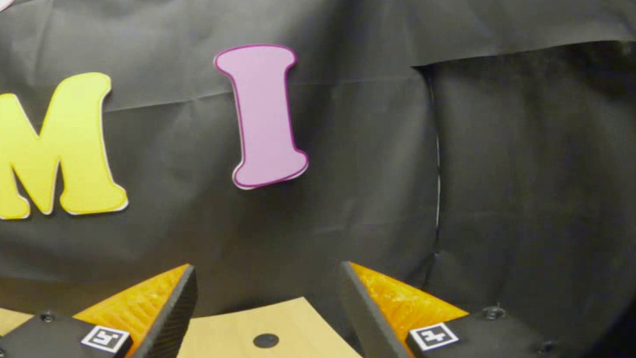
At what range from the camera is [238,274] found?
0.60 m

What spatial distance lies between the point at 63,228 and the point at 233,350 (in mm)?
473

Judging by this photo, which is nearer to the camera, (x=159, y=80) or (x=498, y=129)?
(x=159, y=80)

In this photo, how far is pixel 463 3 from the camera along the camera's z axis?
1.513 ft

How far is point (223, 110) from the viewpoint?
19.71 inches

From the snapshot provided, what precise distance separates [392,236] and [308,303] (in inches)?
11.47

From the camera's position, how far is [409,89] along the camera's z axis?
2.194ft

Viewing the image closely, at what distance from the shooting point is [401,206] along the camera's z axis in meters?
0.71

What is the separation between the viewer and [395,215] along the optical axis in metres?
0.71

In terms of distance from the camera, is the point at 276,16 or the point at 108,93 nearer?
the point at 108,93

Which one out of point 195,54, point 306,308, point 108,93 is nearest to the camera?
point 108,93

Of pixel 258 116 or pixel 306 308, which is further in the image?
pixel 306 308

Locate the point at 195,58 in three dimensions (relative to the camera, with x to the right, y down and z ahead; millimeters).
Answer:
(-244, -280, 482)

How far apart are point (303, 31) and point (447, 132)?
0.45 m

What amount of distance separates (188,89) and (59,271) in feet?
1.85

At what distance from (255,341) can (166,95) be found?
63.0cm

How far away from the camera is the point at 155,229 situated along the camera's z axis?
49.0cm

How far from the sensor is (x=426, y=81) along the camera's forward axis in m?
0.68

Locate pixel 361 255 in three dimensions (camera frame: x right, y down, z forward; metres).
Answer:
(0.117, 0.227, 0.701)

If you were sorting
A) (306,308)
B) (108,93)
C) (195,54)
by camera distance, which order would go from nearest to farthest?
(108,93)
(195,54)
(306,308)

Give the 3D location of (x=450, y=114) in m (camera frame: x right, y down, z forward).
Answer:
(0.346, -0.175, 0.642)

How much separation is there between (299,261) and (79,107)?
2.058ft

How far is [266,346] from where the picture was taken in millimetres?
500
